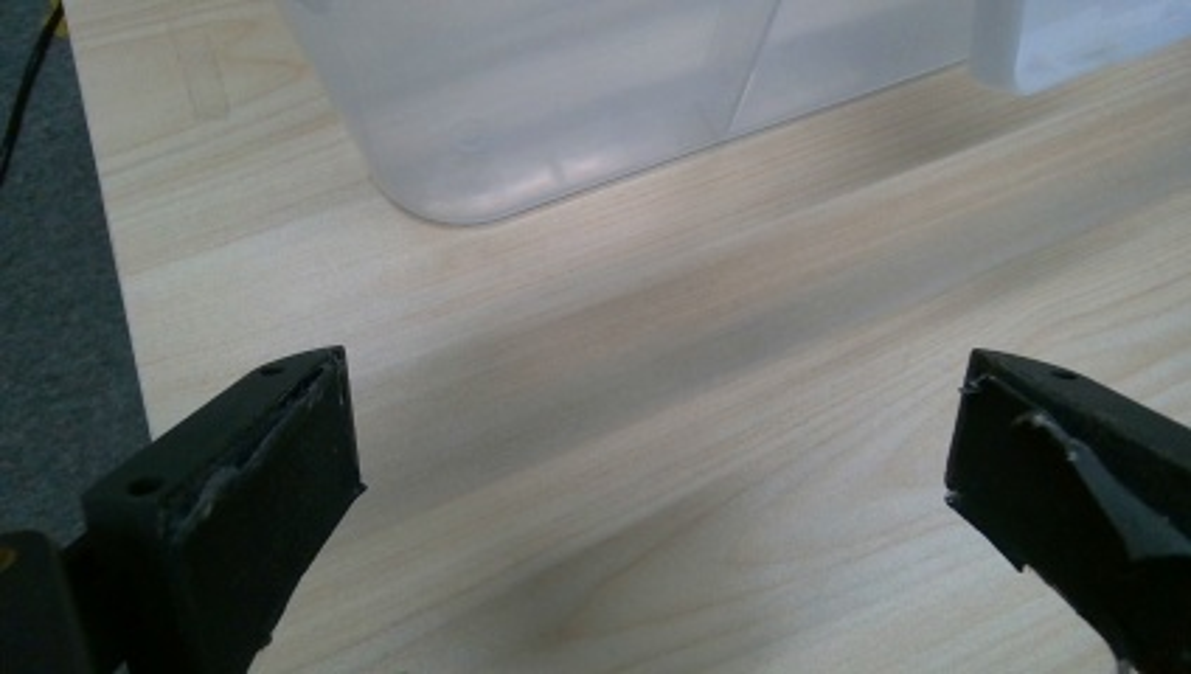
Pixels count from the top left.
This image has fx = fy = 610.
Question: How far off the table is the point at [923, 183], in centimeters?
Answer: Its height is 0.0 cm.

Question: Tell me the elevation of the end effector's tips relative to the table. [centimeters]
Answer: The drop is 3.7 cm.

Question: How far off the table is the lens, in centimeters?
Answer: It's 14.7 cm up.

